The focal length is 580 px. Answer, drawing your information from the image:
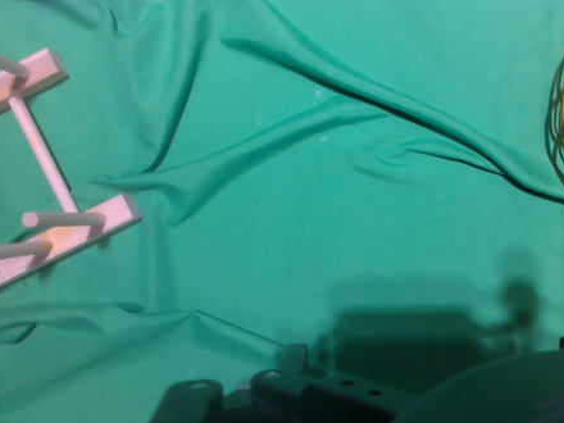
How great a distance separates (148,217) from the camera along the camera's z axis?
43.2 centimetres

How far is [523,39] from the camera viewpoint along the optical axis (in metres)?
0.406

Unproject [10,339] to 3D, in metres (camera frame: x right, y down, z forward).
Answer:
(-0.195, 0.092, 0.438)

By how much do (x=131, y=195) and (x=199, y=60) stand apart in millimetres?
109

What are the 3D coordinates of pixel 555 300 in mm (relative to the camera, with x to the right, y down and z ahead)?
(199, 65, 408)

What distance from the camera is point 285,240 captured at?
42.4 cm

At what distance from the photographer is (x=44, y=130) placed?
43.7 cm

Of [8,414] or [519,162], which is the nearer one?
[519,162]

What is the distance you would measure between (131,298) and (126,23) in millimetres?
198

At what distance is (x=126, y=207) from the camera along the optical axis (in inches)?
16.40

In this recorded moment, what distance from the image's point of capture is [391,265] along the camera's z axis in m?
0.417

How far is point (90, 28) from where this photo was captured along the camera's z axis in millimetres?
432

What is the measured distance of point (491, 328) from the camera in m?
0.411

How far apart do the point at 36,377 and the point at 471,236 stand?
0.331m

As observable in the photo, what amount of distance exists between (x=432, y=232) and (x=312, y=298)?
10.0 centimetres

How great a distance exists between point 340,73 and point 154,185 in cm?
15.6

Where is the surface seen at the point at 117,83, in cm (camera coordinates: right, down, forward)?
(-11.8, -9.2, 43.0)

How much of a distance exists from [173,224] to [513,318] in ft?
0.842

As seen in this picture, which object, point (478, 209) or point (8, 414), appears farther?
point (8, 414)

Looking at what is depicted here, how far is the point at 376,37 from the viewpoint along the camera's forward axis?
415 mm

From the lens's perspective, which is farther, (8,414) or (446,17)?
(8,414)
